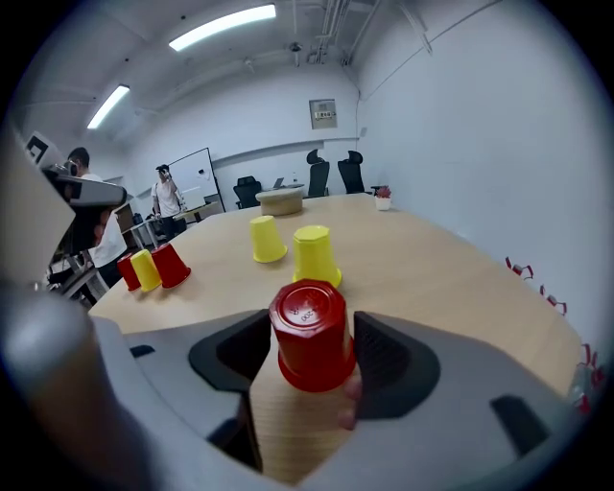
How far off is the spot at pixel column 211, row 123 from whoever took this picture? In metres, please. about 1.946 metres
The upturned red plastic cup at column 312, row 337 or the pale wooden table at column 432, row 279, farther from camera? the pale wooden table
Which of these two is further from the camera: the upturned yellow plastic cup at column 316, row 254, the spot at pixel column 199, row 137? the spot at pixel column 199, row 137
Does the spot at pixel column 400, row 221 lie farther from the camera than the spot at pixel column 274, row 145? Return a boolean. false
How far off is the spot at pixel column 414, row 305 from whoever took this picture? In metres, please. about 0.149 metres
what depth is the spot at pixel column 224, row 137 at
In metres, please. about 2.119 metres
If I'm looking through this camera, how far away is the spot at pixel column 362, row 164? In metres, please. about 2.512 metres
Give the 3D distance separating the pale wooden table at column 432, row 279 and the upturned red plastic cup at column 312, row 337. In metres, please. about 0.213 metres
